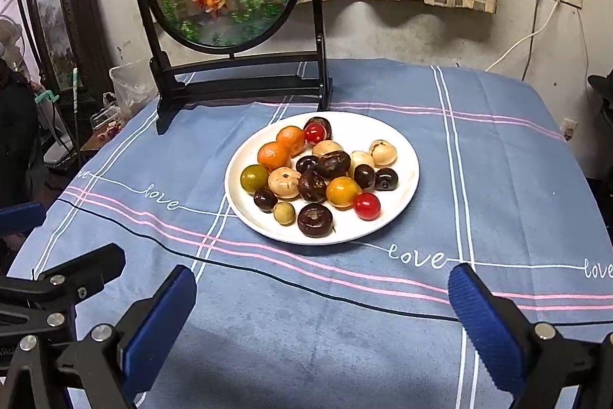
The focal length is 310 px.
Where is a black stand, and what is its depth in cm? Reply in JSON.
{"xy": [177, 94], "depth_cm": 59.4}
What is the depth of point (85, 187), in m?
0.44
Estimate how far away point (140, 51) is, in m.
1.30
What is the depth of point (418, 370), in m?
0.23
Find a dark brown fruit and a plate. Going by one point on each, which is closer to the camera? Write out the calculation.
Dark brown fruit: at (315, 220), depth ≈ 34.0 cm
Plate: at (353, 130), depth ≈ 47.1 cm
Comparison: 34.0 < 47.1
Closer to the camera: dark brown fruit
